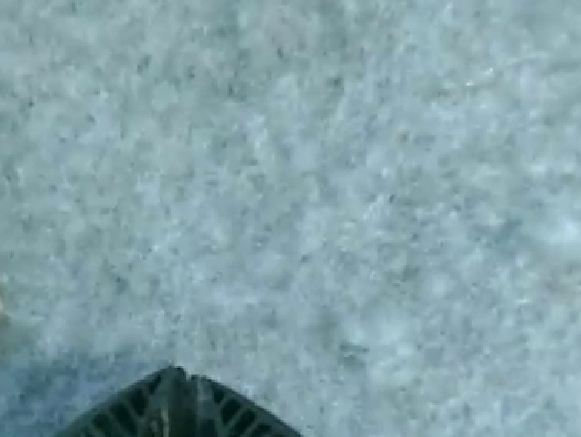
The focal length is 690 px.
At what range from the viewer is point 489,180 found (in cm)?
14.3

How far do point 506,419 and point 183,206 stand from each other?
76mm

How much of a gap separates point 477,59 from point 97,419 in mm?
104

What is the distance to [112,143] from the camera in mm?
151

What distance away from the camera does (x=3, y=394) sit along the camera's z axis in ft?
0.455

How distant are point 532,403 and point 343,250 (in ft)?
0.149

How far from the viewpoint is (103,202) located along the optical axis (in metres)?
0.148

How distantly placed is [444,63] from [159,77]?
61 mm

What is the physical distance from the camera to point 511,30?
0.151 metres

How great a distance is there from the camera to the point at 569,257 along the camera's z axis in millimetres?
139

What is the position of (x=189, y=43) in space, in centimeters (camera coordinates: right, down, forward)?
(-2.2, -3.9, 15.5)

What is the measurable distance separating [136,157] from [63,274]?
30 millimetres

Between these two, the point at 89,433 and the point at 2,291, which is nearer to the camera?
the point at 89,433

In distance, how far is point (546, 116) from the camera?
0.479 ft

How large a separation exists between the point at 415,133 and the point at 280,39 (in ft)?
0.118

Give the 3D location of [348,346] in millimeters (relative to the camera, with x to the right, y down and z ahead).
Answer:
(11, 25, 137)

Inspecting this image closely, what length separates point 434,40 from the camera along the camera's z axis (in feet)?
0.495

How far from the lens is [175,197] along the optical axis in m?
0.147

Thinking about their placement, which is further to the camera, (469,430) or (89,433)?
(469,430)

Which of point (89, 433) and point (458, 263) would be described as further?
point (458, 263)

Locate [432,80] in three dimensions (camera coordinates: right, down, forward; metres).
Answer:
(0.029, -0.028, 0.149)
